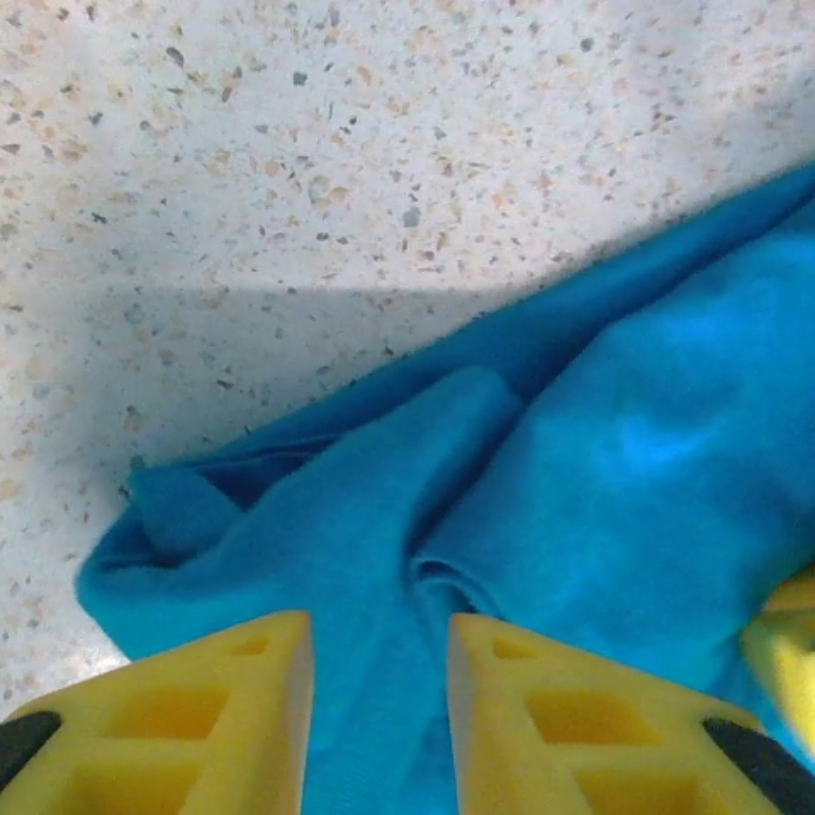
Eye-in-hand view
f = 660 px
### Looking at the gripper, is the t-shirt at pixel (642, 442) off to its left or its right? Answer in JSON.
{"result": "right"}

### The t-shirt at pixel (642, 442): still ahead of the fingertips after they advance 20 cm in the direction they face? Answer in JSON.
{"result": false}

